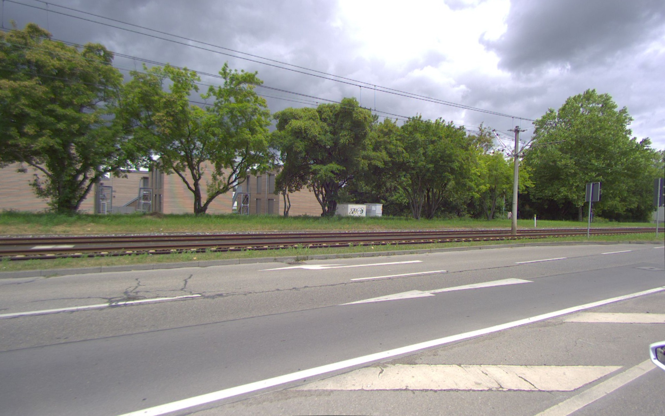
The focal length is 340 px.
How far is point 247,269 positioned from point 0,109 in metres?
14.0

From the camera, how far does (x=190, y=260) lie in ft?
27.5

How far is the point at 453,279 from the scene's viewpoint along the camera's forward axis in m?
7.50

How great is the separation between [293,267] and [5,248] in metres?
8.25

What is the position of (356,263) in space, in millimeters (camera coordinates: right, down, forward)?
(574, 1351, 8980)

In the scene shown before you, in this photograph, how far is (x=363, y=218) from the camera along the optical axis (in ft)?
81.3

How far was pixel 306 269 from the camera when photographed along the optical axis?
8132 mm

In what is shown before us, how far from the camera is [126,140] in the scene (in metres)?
16.6

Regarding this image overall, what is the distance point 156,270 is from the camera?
747 cm

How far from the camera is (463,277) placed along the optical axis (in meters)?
7.63

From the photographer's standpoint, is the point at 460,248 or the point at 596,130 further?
the point at 596,130

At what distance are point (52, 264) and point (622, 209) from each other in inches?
3879

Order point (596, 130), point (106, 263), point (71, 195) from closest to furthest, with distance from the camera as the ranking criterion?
point (106, 263) < point (71, 195) < point (596, 130)

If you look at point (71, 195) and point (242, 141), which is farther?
point (242, 141)

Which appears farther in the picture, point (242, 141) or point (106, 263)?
point (242, 141)

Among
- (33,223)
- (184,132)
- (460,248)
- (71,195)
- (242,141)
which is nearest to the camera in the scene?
(460,248)

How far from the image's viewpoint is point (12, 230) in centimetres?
1322

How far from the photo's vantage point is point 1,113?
14.3 metres

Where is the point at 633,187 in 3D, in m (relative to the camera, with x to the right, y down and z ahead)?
(65.42, -4.97, 74.76)

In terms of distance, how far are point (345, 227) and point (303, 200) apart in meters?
21.3

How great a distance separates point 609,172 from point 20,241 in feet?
184

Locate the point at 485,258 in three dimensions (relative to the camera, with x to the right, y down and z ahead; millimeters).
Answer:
(4729, 1436, 10735)

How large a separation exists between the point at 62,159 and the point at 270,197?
26.3 meters
